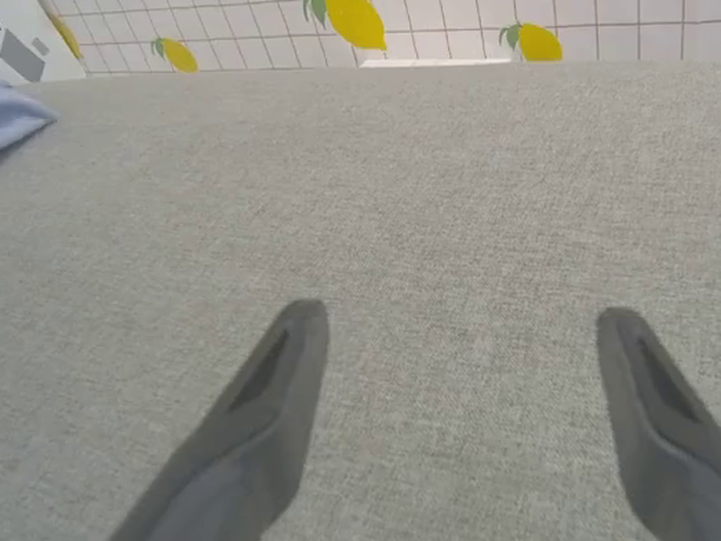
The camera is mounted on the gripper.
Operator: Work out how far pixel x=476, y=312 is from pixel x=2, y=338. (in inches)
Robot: 6.0 inches
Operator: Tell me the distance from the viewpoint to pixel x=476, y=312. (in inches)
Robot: 7.2 inches
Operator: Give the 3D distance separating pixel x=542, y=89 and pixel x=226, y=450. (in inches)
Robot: 9.7 inches
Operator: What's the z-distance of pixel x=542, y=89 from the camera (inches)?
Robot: 11.3 inches
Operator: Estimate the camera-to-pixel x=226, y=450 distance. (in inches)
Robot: 3.2 inches
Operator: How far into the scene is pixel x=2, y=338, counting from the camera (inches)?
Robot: 9.1 inches
